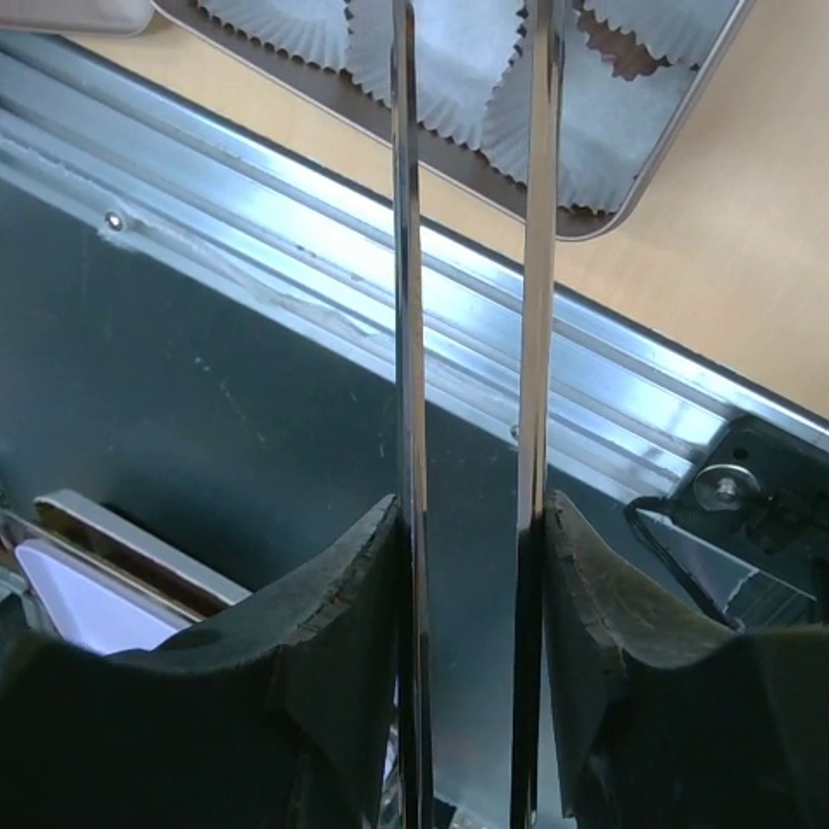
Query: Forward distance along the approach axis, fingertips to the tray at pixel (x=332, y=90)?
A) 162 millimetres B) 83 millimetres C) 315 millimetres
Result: A
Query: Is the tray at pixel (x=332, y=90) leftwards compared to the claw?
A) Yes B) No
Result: A
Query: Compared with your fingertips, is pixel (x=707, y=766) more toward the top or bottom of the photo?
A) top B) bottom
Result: B
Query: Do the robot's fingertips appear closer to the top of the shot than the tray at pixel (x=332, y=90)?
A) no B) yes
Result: A
